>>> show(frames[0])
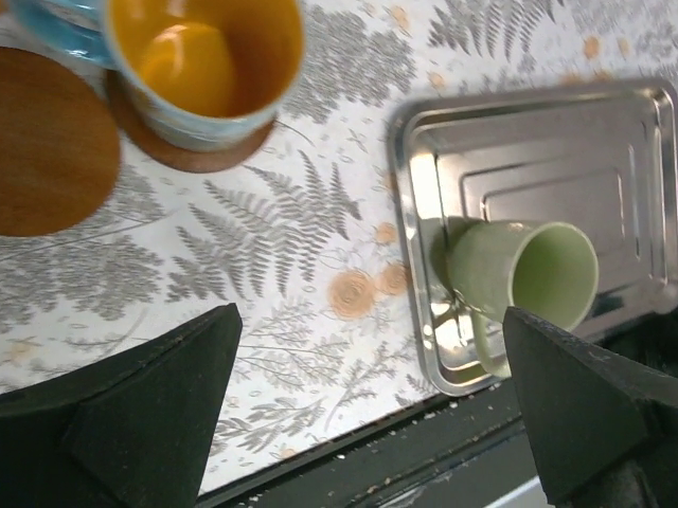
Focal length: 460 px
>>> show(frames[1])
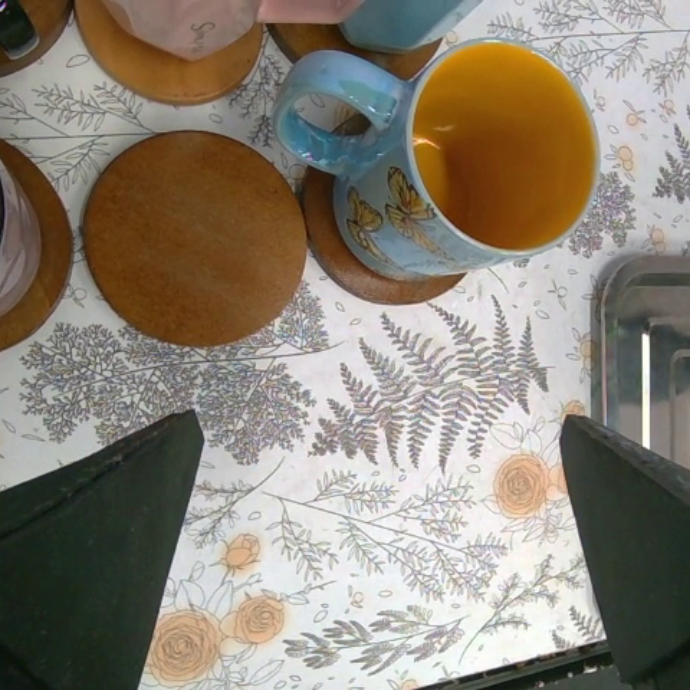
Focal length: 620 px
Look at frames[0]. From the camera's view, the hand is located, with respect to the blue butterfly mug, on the right.
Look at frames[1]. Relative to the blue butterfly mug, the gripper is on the left.
